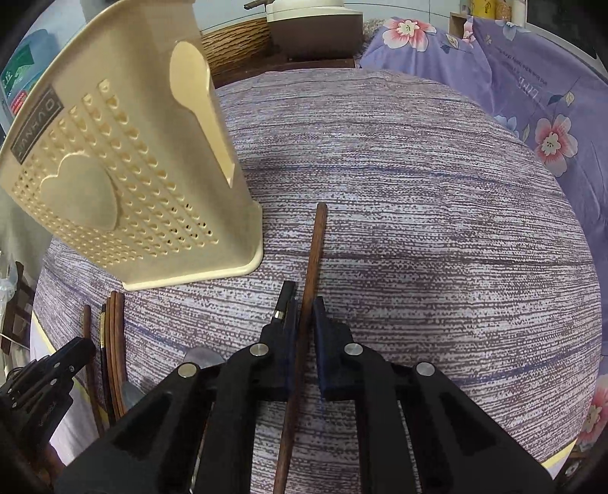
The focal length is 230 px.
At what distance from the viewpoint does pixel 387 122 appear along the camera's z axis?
0.220 metres

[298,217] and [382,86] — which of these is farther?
[382,86]

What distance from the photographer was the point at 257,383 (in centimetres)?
6.4

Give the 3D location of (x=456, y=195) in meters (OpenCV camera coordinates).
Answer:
(0.120, -0.040, 0.155)

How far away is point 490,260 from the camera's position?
0.123 meters

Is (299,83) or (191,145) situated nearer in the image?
(191,145)

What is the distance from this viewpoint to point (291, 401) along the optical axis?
0.334 feet

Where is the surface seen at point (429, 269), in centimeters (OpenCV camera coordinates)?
(7.7, 1.5, 12.9)

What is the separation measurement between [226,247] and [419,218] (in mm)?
128

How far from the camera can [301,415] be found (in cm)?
9.8

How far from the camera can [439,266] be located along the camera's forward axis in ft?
0.424

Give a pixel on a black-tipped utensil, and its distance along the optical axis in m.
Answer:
(285,300), 0.119 m

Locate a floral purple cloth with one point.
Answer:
[532, 95]

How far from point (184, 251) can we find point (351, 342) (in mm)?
101

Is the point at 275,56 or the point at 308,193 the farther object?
the point at 275,56

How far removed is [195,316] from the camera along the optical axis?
5.33 inches

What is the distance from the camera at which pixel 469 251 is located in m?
0.130

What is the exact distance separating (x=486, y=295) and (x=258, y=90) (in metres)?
0.418

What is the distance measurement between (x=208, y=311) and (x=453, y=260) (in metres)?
0.161
